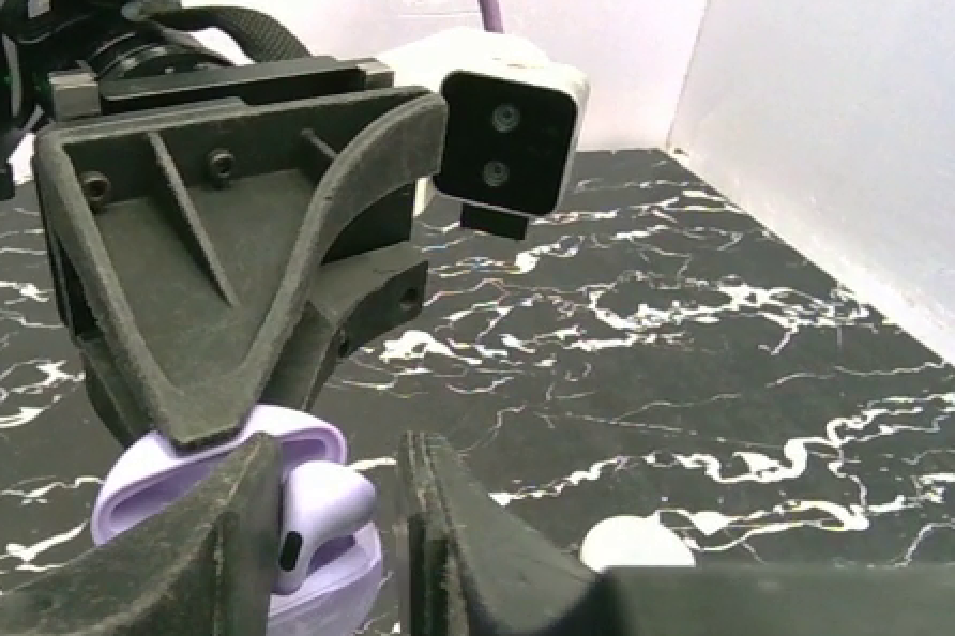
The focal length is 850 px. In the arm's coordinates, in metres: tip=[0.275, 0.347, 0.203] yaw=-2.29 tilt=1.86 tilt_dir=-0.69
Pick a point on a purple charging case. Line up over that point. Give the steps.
Purple charging case: pixel (311, 622)
Spot straight below the gripper: (334, 471)
Gap right in the image ~ -0.002 m
Gap up in the image ~ -0.016 m
Image right, in the arm's axes = (cos(yaw), sin(yaw)) = (cos(-2.29), sin(-2.29)) = (-0.659, -0.752)
Image up, in the arm's axes = (-sin(yaw), cos(yaw)) = (0.752, -0.659)
Move = gap right * image right + gap up * image up = -0.002 * (-0.659, -0.752) + (-0.016) * (0.752, -0.659) = (-0.011, 0.012) m
Goal = tip + move = (0.275, 0.347) + (-0.011, 0.012) = (0.264, 0.359) m
Length of the move = sqrt((-0.011)**2 + 0.012**2) = 0.016 m
Lined up before the move (within 0.02 m)? 0.016 < 0.02, so yes
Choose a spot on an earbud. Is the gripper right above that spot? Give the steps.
Earbud: pixel (326, 497)
Spot straight below the gripper: (334, 471)
Gap right in the image ~ 0.000 m
Gap up in the image ~ -0.006 m
Image right, in the arm's axes = (cos(yaw), sin(yaw)) = (cos(-2.29), sin(-2.29)) = (-0.659, -0.752)
Image up, in the arm's axes = (-sin(yaw), cos(yaw)) = (0.752, -0.659)
Move = gap right * image right + gap up * image up = 0.000 * (-0.659, -0.752) + (-0.006) * (0.752, -0.659) = (-0.005, 0.004) m
Goal = tip + move = (0.275, 0.347) + (-0.005, 0.004) = (0.270, 0.351) m
Length of the move = sqrt((-0.005)**2 + 0.004**2) = 0.006 m
Lined up (within 0.02 m)? 0.006 < 0.02, so yes
